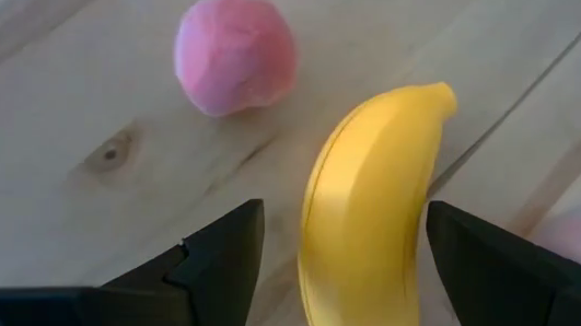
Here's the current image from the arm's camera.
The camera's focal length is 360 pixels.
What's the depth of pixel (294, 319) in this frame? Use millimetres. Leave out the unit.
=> 122
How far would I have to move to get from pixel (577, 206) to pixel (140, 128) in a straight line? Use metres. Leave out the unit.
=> 0.174
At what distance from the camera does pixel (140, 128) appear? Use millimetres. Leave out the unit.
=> 108
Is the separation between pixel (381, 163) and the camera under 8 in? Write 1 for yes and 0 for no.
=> 1
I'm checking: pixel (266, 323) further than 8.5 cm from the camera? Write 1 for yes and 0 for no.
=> 1
